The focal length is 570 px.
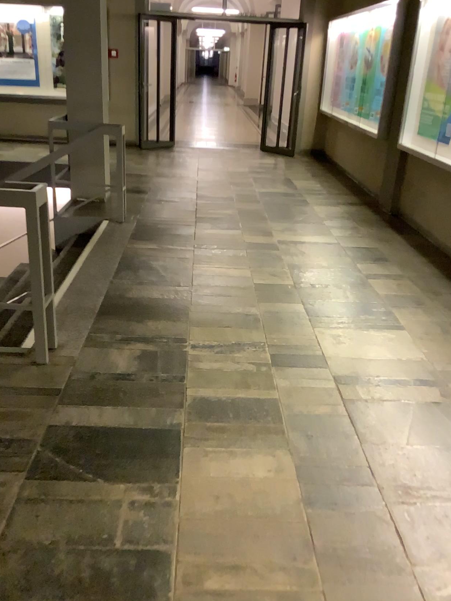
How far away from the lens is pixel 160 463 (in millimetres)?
2299

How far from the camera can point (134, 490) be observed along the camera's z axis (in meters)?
2.14

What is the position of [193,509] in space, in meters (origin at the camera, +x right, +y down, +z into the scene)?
(-0.11, 0.75, 2.07)

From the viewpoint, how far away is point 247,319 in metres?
3.61

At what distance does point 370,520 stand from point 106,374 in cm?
146

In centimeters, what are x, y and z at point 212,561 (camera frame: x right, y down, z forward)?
(-4, 84, 186)

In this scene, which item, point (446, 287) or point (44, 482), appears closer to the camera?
point (44, 482)

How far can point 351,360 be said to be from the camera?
320 cm

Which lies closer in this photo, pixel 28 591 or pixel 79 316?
pixel 28 591

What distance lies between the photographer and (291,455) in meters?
2.39

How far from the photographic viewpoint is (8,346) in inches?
142

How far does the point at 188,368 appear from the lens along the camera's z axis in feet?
9.86

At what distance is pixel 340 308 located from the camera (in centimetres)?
387

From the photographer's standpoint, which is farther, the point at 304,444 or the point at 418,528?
the point at 304,444

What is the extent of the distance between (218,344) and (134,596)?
170cm

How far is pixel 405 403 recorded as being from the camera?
282 cm

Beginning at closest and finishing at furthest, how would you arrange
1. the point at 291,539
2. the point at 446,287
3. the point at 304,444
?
the point at 291,539 → the point at 304,444 → the point at 446,287

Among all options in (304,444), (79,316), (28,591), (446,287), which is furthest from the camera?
(446,287)

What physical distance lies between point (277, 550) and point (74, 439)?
38.5 inches

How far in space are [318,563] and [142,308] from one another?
7.07 feet

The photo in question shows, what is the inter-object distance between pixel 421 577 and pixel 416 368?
1473 millimetres

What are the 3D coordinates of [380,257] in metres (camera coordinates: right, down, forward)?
(1.34, -0.37, 4.95)

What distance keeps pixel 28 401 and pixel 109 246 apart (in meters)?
2.40
